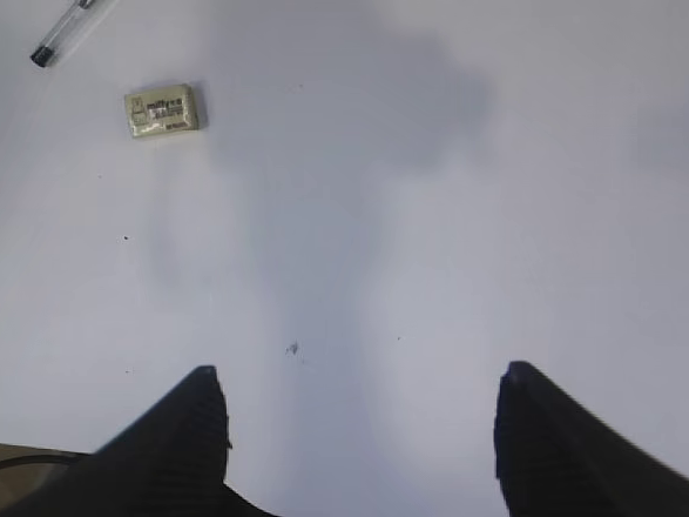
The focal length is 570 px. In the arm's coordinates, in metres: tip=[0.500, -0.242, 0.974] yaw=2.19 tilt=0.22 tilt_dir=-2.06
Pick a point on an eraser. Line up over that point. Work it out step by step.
Eraser: pixel (162, 108)
Spot straight below the gripper: (385, 230)
Gap right in the picture ≈ -0.111 m
Gap up in the picture ≈ 0.060 m
Picture right, in the arm's axes = (cos(yaw), sin(yaw)) = (cos(2.19), sin(2.19)) = (-0.580, 0.814)
Picture up, in the arm's axes = (-sin(yaw), cos(yaw)) = (-0.814, -0.580)
Move = gap right × picture right + gap up × picture up = -0.111 × (-0.580, 0.814) + 0.060 × (-0.814, -0.580) = (0.016, -0.125) m
New position = tip + move = (0.500, -0.242) + (0.016, -0.125) = (0.516, -0.367) m
Distance to move = √(0.016² + (-0.125)²) = 0.126 m
Lined up to begin with (within 0.02 m)? 0.126 ≥ 0.02, so no
